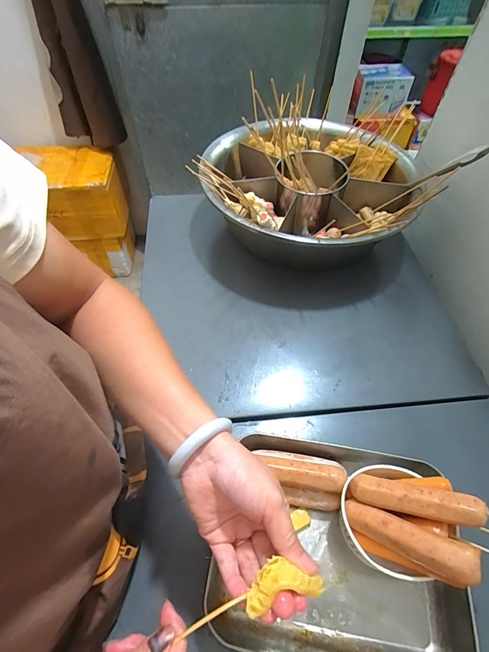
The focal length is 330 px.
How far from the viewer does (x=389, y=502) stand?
0.335 m

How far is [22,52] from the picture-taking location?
114.5 cm

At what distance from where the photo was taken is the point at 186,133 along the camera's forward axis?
1.288 metres

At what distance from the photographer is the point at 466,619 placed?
0.315m

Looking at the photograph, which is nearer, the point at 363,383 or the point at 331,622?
the point at 331,622

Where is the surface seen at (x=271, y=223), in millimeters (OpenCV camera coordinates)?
(43, -164, 525)

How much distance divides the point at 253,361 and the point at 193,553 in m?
0.258

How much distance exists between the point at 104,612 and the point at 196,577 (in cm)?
10.2

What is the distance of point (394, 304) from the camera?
23.28 inches

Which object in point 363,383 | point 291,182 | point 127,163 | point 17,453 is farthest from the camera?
point 127,163

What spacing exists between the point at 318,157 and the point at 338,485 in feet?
2.003

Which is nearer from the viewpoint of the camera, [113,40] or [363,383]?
[363,383]

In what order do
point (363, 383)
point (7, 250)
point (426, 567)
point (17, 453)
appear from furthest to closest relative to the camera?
point (363, 383)
point (426, 567)
point (7, 250)
point (17, 453)

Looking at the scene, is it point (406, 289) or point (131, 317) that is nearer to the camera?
point (131, 317)

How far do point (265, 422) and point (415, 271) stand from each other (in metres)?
0.475

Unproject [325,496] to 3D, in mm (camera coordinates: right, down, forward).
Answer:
(93, 197, 377)

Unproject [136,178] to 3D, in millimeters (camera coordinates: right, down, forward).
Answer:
(-480, -657, 1459)

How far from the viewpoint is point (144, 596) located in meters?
0.342

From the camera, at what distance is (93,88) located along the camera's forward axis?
1200 mm

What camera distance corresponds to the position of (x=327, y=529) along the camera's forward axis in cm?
38.3

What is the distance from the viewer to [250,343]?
1.752ft

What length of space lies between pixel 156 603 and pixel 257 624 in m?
0.107

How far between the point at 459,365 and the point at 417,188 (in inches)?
12.77
